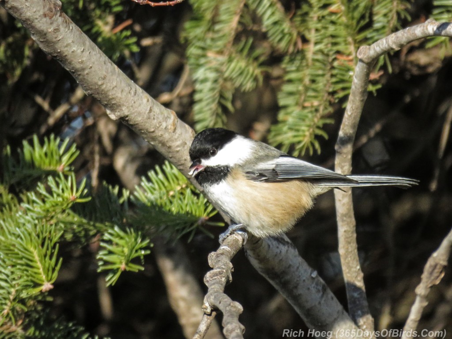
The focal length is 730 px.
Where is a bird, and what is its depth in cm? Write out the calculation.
Pixel: (264, 182)
Edge pixels: (188, 169), (416, 184)
Apparent span = √((416 − 188)² + (184 − 169)²) = 228 px
Actual span ≈ 12.6 cm
Distance = focal length × actual span ÷ apparent span = 730 × 12.6 ÷ 228 = 40.3 cm
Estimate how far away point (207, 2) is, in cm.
38.1
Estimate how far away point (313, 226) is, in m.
0.487
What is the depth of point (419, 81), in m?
0.455
